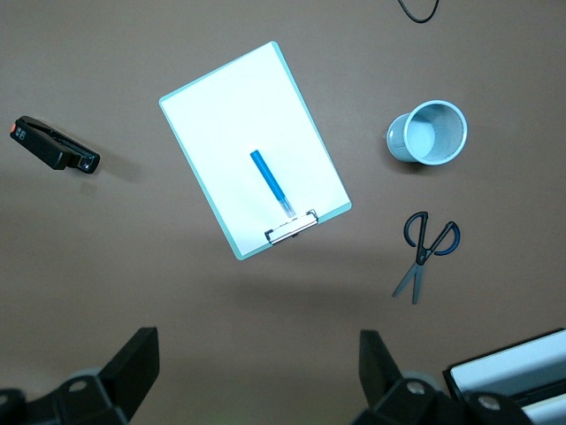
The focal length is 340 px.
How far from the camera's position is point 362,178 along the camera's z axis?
1.926ft

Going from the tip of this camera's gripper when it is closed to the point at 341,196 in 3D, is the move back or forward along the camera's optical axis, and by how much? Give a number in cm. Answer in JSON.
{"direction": "forward", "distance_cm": 42.5}

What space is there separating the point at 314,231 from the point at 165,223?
26.2 cm

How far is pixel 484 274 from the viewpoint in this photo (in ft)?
1.97

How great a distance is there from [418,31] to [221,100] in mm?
346

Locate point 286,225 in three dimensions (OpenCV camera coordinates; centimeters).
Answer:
(0.2, 2.0, 59.4)

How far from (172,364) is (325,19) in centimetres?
66.3

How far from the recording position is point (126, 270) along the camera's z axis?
0.61m

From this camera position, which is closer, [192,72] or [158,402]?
[192,72]

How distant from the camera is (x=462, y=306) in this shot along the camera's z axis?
1.989 feet

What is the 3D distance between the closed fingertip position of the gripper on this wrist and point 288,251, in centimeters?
44.1

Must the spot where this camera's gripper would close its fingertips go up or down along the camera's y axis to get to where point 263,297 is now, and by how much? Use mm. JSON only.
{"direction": "down", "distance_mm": 91}

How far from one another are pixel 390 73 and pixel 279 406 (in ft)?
2.06

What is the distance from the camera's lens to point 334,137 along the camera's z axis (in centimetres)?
58.1

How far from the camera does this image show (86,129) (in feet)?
1.93

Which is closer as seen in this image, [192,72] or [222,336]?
[192,72]

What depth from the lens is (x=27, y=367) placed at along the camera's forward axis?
25.19 inches

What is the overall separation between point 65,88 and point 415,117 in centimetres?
59.6

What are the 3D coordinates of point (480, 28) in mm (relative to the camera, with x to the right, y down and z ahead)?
(321, -303, 555)

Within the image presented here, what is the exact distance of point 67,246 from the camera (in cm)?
61.3

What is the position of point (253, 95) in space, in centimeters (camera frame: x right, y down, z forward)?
(-5.3, -20.0, 57.5)

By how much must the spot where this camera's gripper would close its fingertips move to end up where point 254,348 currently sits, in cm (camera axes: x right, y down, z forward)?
(-4.6, 18.6, 46.1)

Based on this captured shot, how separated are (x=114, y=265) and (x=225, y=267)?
203 millimetres

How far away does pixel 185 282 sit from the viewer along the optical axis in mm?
615

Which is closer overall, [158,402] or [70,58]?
[70,58]
